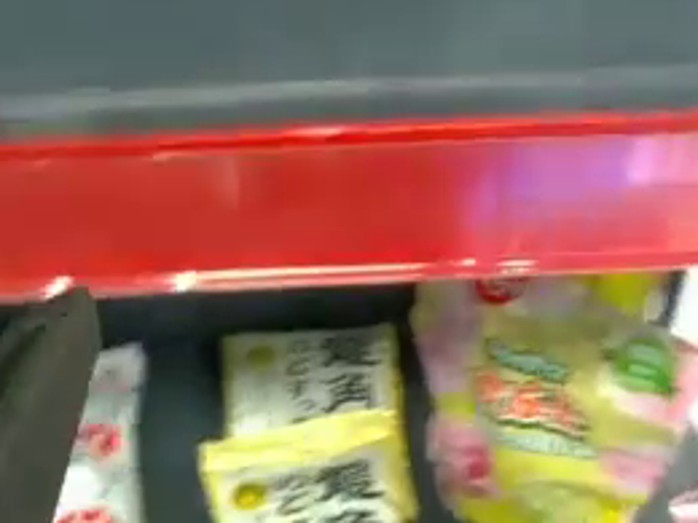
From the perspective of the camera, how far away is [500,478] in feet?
1.61

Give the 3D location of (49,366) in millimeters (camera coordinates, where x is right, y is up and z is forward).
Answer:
(-37, -13, 107)

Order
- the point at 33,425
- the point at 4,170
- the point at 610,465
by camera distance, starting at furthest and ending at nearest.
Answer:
the point at 610,465 → the point at 4,170 → the point at 33,425

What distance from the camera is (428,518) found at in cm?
52.3

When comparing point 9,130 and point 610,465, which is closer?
point 9,130

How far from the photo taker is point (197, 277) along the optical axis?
0.23m

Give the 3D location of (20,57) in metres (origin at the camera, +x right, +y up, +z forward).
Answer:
(-0.089, 0.054, 0.244)

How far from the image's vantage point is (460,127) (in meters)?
0.22

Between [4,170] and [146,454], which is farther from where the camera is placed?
[146,454]

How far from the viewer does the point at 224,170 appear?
0.22 metres

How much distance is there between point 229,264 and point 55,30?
0.09m

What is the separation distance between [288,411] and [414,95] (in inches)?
15.13

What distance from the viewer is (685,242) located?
23.7 centimetres

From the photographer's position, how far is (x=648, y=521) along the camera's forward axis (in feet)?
1.71

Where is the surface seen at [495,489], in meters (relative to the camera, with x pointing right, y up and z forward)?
(0.085, -0.133, 0.497)

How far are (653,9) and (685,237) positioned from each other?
0.06m

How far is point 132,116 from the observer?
0.22 meters

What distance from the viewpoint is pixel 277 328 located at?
634mm

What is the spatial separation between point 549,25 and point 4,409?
188 millimetres

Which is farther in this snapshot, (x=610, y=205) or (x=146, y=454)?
(x=146, y=454)

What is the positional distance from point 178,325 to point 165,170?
43.0 centimetres

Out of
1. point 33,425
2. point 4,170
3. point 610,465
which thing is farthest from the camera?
point 610,465

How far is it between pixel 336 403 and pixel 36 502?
48.1 centimetres
